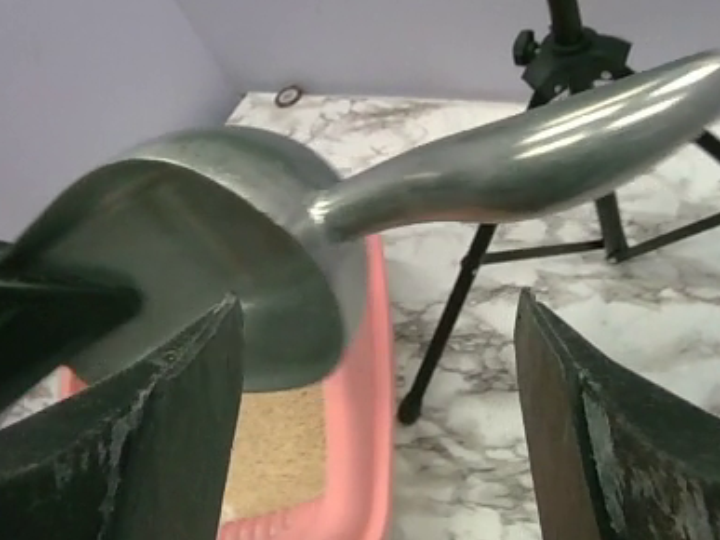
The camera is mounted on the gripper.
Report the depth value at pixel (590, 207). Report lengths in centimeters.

68.9

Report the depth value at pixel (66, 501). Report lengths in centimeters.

7.5

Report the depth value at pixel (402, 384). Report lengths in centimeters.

65.3

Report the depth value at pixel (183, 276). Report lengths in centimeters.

21.9

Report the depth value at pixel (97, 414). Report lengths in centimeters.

9.3

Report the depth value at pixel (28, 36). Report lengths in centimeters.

80.4

